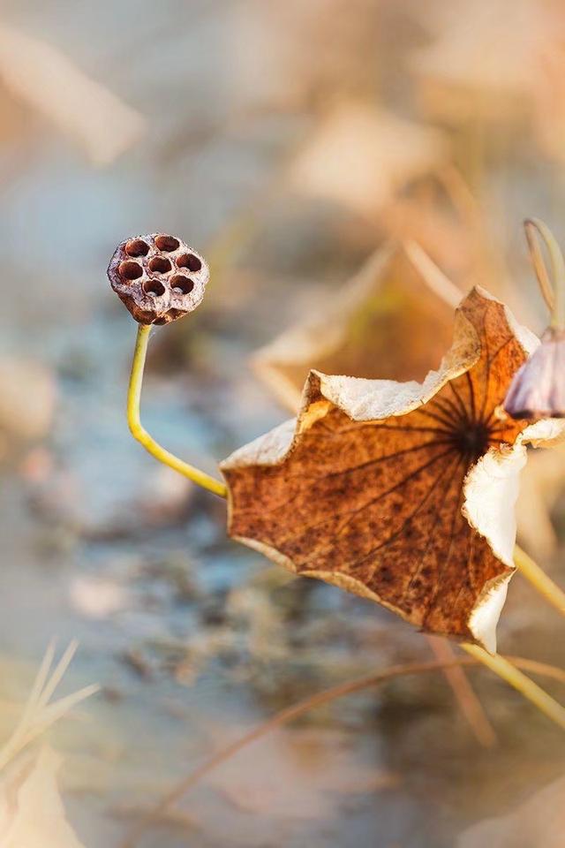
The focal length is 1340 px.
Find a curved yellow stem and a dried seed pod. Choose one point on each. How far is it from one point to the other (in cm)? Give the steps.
Curved yellow stem: at (143, 432), depth ≈ 98.7 cm
Dried seed pod: at (158, 277), depth ≈ 92.7 cm
Difference in the image plane ≈ 10.8 cm
Depth difference = 98.7 - 92.7 = 6.0 cm
Distance = sqrt(difference in the image plane^2 + depth difference^2) = sqrt(10.8^2 + 6.0^2) = 12.4 cm
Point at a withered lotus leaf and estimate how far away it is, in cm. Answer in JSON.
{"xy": [369, 327], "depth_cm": 139.3}
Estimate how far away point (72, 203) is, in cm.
166.9
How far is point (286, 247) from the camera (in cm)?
165.3
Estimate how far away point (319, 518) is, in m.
1.05
